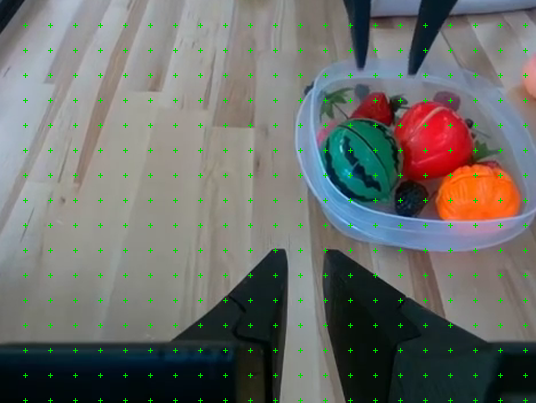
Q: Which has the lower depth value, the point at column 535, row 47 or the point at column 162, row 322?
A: It's the point at column 162, row 322.
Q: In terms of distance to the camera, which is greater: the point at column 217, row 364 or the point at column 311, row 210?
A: Looks like the point at column 311, row 210.
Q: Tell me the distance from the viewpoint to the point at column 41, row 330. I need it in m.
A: 0.231 m from the camera.
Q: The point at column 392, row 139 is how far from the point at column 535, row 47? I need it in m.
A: About 0.320 m, straight-line.
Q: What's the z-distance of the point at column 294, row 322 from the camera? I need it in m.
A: Roughly 0.238 m from the viewpoint.
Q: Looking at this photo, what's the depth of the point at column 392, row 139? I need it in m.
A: 0.248 m, roughly.
